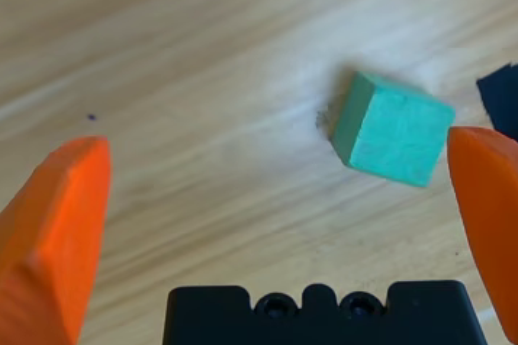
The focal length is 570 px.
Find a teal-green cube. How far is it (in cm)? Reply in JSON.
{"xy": [389, 132], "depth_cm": 25.7}
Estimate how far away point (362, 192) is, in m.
0.31
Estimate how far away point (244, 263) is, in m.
0.32
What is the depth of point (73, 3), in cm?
27.9
